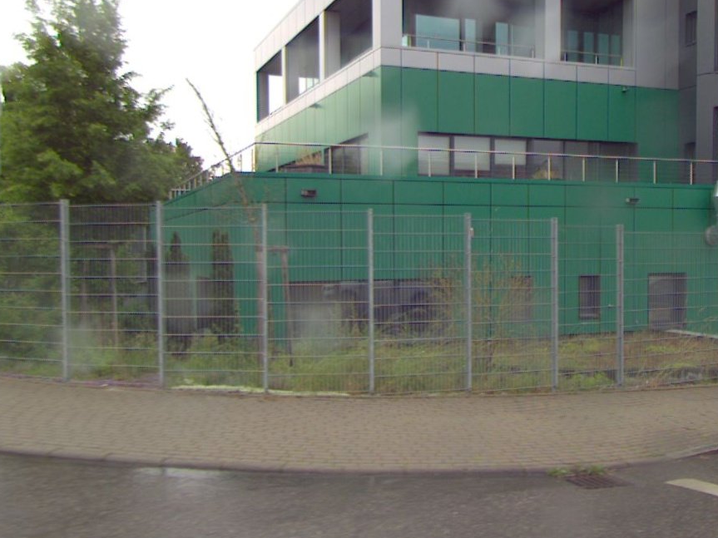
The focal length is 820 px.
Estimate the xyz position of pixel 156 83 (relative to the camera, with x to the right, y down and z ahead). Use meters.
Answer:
(-3.42, -3.03, 14.17)

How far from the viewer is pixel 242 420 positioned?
7982 millimetres

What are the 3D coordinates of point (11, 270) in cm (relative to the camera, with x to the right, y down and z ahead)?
(-667, 3, 1616)

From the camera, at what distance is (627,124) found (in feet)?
89.2

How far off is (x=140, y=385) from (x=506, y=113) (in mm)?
18583

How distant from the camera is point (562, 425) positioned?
8.15 m

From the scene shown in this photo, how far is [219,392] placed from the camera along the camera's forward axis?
30.5ft

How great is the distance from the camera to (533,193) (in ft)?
64.7

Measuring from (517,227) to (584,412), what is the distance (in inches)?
440

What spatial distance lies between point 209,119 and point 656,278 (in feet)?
21.6

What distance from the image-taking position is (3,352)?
11805mm

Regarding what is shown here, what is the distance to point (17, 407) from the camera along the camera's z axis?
27.5 ft

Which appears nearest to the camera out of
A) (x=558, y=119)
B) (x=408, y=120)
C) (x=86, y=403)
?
(x=86, y=403)

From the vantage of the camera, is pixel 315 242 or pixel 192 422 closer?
pixel 192 422

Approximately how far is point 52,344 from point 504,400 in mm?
6791

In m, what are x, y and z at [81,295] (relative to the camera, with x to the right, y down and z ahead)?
(-4.51, 0.43, 13.61)

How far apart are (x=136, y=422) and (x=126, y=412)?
48 centimetres

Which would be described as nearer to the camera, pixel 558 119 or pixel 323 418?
pixel 323 418

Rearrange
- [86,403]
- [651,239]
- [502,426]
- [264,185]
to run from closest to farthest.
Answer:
[502,426] → [86,403] → [264,185] → [651,239]

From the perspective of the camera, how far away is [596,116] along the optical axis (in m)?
26.7

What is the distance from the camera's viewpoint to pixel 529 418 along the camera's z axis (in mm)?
8392

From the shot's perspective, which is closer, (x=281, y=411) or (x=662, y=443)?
(x=662, y=443)

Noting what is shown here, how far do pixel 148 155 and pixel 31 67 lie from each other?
2.05 metres
